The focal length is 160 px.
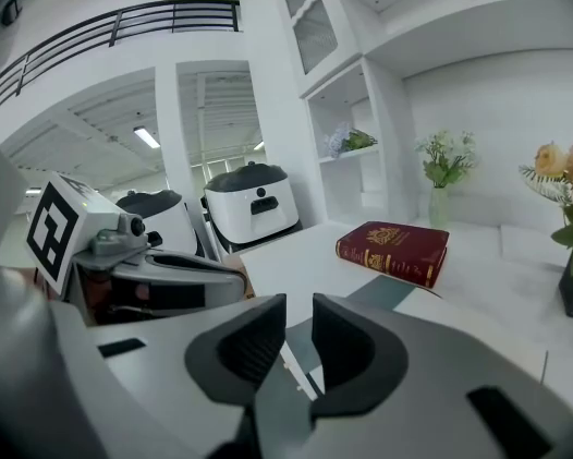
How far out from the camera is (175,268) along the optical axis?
0.390 ft

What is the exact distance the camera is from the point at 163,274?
0.348 feet

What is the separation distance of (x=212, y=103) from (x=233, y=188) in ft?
8.66

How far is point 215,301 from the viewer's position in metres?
0.12

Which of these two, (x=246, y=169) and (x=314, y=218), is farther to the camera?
(x=314, y=218)

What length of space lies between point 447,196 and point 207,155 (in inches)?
200.24

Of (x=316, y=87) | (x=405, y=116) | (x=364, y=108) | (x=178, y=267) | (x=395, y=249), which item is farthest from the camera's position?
(x=364, y=108)

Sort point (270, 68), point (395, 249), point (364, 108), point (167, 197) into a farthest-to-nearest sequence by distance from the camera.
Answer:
point (270, 68)
point (167, 197)
point (364, 108)
point (395, 249)

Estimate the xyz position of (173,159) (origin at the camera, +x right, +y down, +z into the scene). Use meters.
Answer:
(-1.036, -0.609, 1.270)

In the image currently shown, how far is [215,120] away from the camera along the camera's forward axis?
118.63 inches

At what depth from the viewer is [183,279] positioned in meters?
0.11

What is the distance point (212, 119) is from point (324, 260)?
12.768ft

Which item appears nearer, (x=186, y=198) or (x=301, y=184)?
(x=301, y=184)

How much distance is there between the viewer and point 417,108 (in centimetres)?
36.9

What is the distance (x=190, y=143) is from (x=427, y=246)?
4.97 m

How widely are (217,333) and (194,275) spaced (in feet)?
0.25

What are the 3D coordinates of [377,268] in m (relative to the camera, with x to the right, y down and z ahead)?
(0.183, 0.083, 0.304)

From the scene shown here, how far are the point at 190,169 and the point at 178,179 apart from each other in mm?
143

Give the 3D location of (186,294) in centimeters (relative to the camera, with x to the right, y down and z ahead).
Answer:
(-7.2, 4.8, 10.8)

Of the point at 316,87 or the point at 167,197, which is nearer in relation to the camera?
the point at 316,87

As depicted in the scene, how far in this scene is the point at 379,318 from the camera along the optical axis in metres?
0.07

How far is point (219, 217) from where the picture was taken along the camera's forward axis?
93.0 centimetres

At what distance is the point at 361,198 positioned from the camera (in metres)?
0.73
